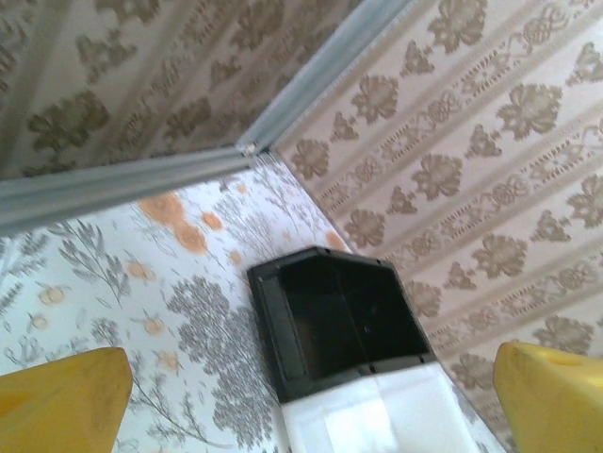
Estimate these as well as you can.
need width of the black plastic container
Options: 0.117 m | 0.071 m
0.117 m
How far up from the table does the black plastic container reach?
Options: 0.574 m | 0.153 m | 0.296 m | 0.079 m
0.079 m
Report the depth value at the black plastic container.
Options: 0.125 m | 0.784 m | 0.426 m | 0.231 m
0.426 m
